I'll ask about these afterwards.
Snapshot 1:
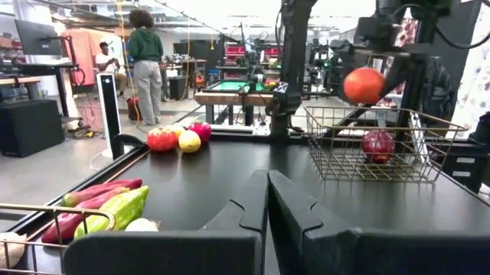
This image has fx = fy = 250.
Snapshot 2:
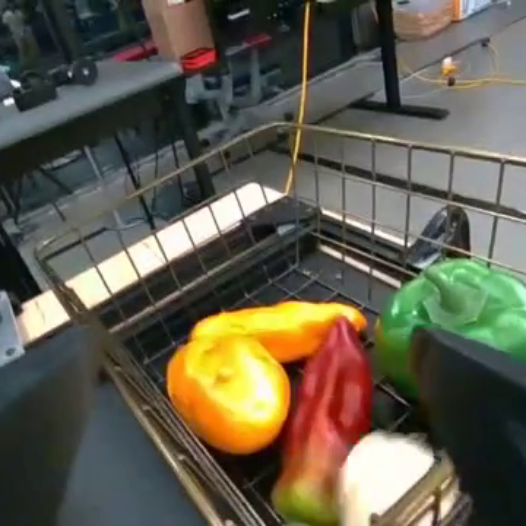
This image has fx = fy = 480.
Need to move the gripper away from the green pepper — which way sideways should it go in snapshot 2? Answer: left
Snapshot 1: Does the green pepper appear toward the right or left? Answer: left
